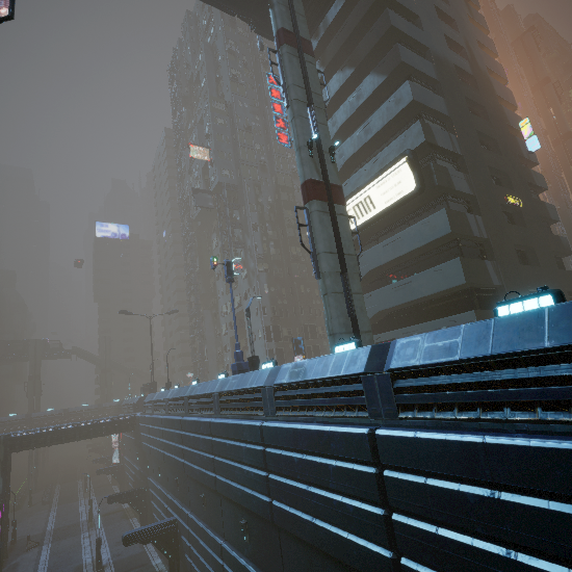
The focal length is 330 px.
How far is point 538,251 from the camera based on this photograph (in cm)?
2490

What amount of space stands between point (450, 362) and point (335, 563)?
23.8 ft

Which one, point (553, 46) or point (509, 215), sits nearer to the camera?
point (509, 215)

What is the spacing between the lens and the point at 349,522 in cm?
886

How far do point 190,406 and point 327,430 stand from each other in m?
15.1

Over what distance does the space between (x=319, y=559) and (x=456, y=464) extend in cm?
664

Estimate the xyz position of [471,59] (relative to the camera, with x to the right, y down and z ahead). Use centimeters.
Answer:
(1539, -1880, 2966)

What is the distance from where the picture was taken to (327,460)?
9810 mm

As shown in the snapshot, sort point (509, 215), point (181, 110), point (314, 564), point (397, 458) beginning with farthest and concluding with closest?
point (181, 110) > point (509, 215) > point (314, 564) > point (397, 458)

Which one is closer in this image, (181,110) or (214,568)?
(214,568)

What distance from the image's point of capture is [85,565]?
27.6 metres

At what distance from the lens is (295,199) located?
5495cm

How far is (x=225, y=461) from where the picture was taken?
16038 millimetres

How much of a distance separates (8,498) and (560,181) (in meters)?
73.8

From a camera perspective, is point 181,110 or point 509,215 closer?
point 509,215

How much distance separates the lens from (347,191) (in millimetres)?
26222

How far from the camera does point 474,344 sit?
710 centimetres

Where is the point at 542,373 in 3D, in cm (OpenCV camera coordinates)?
(441, 154, 590)

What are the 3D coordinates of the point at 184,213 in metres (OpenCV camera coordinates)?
(-19.69, -13.74, 63.91)

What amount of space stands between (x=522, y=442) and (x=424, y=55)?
28506mm

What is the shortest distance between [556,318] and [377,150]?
73.5 feet

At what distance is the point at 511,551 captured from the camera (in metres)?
5.77

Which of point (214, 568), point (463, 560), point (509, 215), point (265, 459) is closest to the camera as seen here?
point (463, 560)
